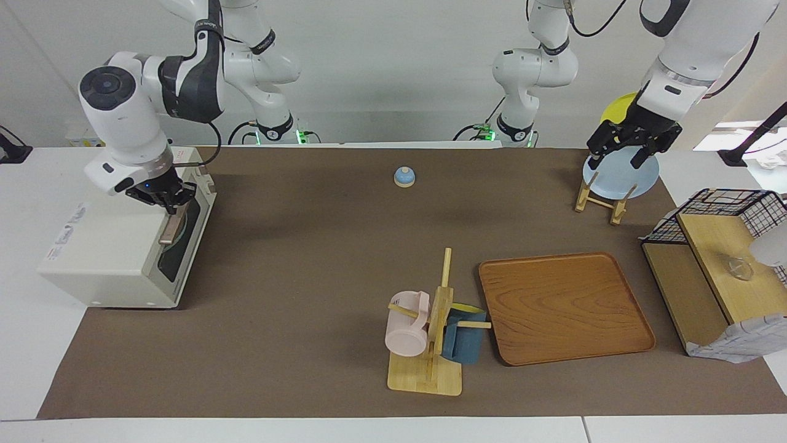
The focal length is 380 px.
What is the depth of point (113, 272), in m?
0.745
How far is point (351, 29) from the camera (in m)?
1.543
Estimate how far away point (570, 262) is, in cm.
99.6
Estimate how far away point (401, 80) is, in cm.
175.1
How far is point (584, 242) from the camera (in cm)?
104.2
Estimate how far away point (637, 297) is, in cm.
94.3
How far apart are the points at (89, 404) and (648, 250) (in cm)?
137.6
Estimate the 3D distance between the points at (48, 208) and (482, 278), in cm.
122.4
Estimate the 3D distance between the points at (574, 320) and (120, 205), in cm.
107.3
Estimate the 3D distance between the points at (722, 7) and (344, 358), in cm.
86.8
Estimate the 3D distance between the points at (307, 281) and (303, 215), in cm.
20.9
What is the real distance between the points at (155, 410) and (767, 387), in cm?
132.3
